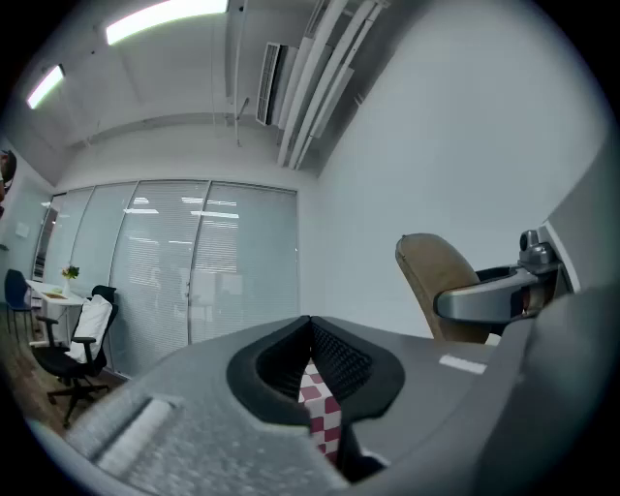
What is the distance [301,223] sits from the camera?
1.686 meters

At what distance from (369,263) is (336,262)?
17.04 inches

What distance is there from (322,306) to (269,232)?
3.191 feet

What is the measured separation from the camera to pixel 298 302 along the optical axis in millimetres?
1433

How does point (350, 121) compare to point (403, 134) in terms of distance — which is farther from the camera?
point (350, 121)

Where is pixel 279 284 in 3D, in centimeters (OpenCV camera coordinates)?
(-31.7, 37.0, 143.9)

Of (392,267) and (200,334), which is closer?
(392,267)

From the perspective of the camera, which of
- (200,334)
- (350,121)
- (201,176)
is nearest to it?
(200,334)

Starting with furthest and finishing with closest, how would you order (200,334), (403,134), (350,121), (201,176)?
(201,176) > (350,121) > (200,334) > (403,134)

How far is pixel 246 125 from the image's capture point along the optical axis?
1833mm

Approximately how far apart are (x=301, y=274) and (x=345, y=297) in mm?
541

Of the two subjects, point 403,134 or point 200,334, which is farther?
point 200,334

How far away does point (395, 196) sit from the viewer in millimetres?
749

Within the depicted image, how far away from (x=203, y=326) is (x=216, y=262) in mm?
635

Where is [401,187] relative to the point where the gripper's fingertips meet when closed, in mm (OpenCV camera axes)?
(498, -392, 597)

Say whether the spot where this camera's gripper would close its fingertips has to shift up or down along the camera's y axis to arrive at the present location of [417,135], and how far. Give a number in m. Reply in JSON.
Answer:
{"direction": "up", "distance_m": 0.664}

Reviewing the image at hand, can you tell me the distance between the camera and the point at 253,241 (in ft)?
4.802

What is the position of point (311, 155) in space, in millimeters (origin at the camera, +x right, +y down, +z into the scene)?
(10, -1451, 2070)

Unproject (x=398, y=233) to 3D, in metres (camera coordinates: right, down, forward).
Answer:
(0.480, -0.076, 0.729)

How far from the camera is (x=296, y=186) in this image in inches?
71.21

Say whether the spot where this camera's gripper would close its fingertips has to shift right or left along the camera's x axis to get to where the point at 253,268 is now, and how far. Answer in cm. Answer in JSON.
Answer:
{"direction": "left", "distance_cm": 58.0}

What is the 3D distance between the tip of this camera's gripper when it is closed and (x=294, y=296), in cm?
142.8

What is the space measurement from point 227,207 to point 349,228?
1303mm

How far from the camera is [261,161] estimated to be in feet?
5.719

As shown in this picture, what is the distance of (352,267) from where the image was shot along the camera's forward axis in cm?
110.9

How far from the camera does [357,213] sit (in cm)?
109.2

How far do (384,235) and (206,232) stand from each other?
1.594 meters
